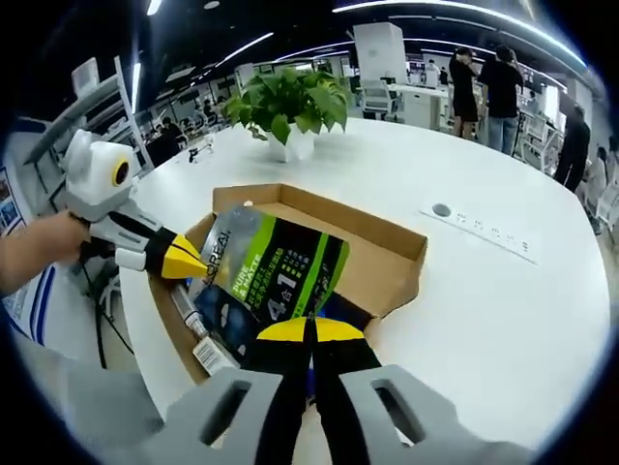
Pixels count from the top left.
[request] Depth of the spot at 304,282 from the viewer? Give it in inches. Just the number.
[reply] 5.4
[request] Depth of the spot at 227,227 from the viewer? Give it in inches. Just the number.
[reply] 7.5
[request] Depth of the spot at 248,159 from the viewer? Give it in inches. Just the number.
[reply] 28.5
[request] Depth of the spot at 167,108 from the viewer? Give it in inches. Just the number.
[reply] 165.4
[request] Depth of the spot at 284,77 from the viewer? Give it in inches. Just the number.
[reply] 16.1
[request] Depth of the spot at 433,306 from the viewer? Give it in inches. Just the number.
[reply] 8.7
